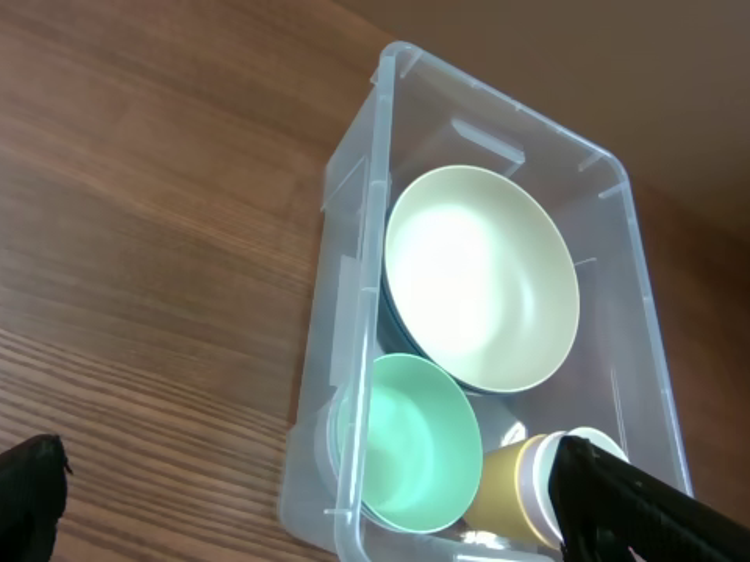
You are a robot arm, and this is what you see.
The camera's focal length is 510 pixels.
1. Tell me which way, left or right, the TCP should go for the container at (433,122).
Right
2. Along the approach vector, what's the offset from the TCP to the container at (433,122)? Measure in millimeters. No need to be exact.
409 millimeters
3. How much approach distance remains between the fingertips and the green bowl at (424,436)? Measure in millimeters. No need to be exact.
236 millimeters
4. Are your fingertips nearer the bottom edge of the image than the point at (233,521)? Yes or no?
No
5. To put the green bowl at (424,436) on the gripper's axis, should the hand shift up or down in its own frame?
Down
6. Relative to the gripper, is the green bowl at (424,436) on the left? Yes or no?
No
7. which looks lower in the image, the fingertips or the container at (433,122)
The fingertips
